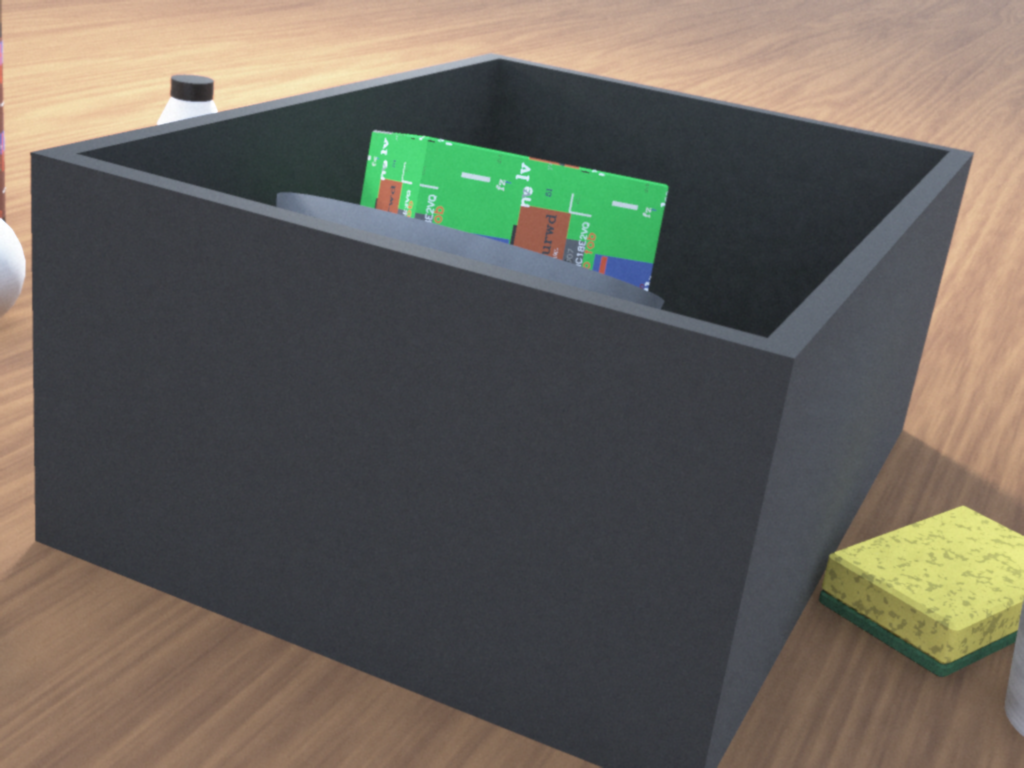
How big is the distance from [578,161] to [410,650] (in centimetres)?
41.6

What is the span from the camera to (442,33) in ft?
6.570

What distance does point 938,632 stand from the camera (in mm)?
569

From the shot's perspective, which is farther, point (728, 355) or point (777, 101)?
point (777, 101)

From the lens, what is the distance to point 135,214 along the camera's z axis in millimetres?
506

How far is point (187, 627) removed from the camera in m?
0.540

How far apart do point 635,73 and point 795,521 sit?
1460mm

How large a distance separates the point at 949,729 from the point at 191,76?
68.5 centimetres

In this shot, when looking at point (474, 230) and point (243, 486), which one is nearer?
point (243, 486)

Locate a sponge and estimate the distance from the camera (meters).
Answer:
(933,589), 0.589 meters

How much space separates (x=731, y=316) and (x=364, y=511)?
39.0 cm

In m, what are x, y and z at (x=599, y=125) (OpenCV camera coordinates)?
(0.053, -0.158, 0.832)

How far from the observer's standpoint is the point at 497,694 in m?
0.502

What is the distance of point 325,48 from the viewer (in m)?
1.768

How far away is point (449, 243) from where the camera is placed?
53.9cm

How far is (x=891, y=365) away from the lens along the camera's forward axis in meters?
0.666

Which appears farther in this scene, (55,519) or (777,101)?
(777,101)

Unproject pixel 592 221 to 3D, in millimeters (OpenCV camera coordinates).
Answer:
(36, -72, 604)
